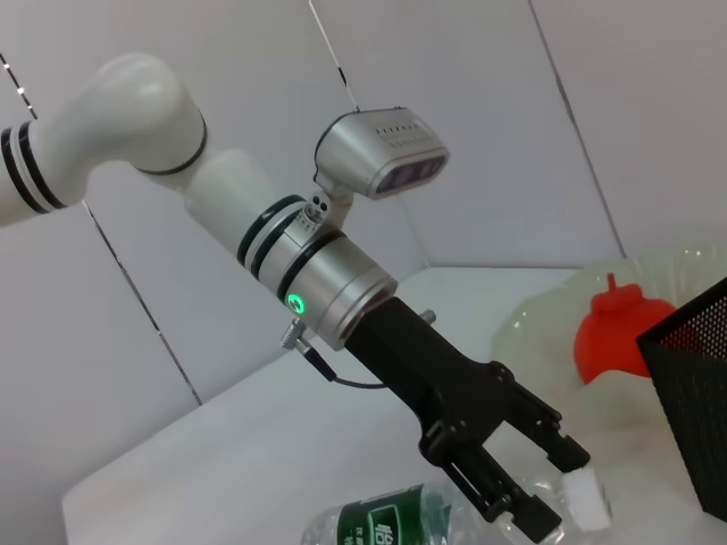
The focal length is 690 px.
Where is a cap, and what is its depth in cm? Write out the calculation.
Pixel: (586, 497)
Edges: (566, 508), (602, 495)
Size in pixels = √((602 - 566)² + (508 - 495)²) = 38 px
Real size ≈ 2.0 cm
Distance = focal length × real size / size in pixels = 690 × 2.0 / 38 = 36.3 cm
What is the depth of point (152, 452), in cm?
84.9
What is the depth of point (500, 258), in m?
0.914
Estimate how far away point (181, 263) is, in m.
0.944
